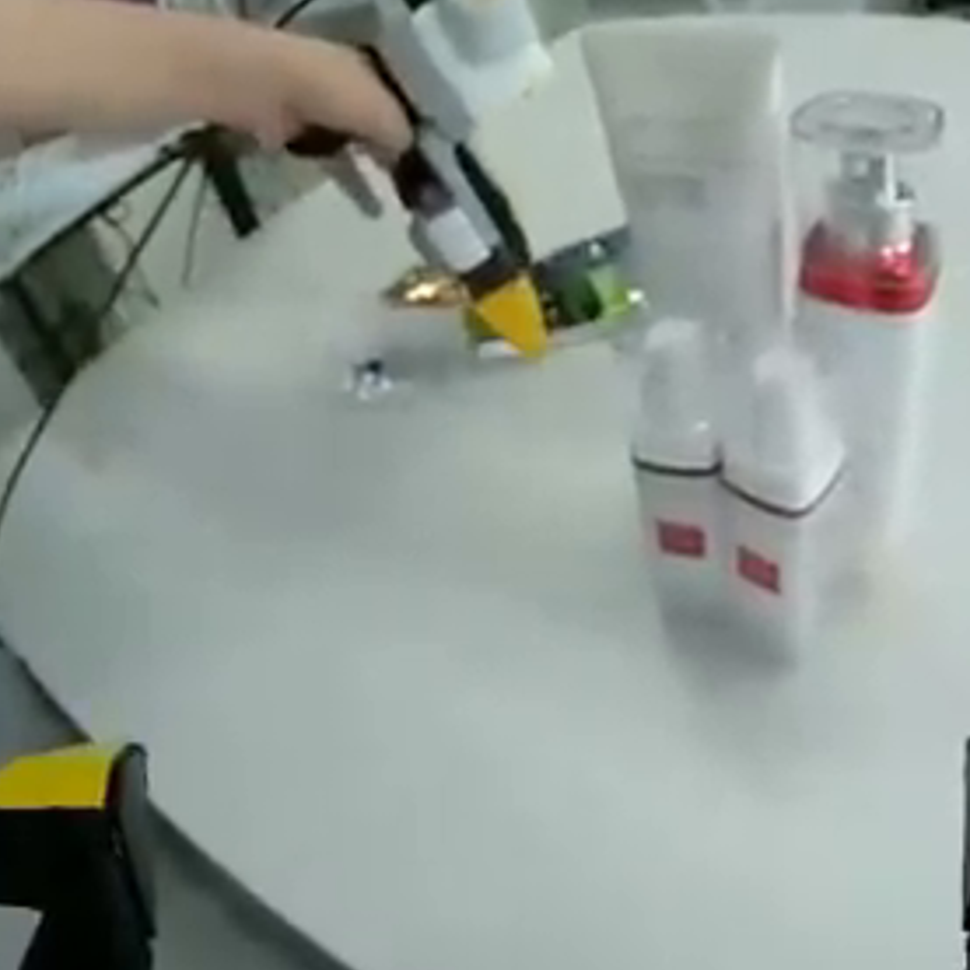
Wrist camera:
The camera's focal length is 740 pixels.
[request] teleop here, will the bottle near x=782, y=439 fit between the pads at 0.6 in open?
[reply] no
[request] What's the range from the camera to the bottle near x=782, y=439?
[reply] It's 17.8 cm away.
